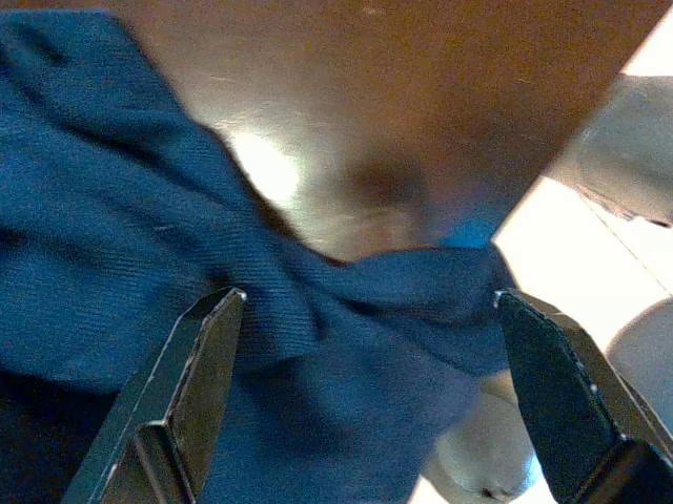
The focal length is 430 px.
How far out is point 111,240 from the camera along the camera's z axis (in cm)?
10.1

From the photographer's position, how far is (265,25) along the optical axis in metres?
0.118

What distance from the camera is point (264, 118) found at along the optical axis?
122 mm

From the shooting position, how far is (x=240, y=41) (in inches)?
4.64

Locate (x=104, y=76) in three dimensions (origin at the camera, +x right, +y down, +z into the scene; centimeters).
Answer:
(-6.0, -4.4, 10.9)

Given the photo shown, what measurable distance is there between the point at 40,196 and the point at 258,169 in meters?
0.054

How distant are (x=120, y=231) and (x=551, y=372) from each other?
0.326 ft

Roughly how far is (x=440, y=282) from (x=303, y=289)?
0.040 meters

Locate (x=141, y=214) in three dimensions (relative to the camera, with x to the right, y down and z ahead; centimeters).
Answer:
(-4.9, -0.9, 10.5)

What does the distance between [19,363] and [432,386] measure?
113mm

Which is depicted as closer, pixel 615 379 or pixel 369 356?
pixel 615 379

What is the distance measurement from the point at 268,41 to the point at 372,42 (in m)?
0.030

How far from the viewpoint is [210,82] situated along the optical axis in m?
0.118

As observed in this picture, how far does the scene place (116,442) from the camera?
0.204 ft

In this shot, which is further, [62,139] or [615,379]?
[62,139]

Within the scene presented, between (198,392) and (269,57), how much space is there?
0.090 metres

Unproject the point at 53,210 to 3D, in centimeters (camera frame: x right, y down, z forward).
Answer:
(-6.5, -0.9, 9.7)

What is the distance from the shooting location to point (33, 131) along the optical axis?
100 millimetres

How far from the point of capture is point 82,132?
4.16 inches

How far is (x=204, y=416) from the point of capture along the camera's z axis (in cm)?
8.0
